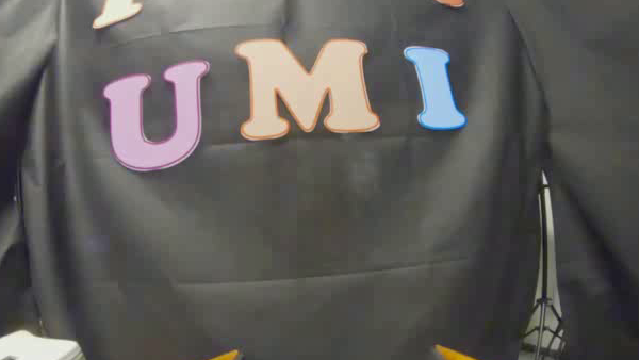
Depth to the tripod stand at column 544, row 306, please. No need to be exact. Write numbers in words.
thirty-six inches

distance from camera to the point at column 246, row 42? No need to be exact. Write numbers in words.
thirty-six inches

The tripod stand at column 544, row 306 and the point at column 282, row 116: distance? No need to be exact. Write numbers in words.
forty-two inches

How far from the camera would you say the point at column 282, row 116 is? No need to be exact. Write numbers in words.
thirty-five inches

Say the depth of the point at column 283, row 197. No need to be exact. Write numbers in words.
thirty-four inches

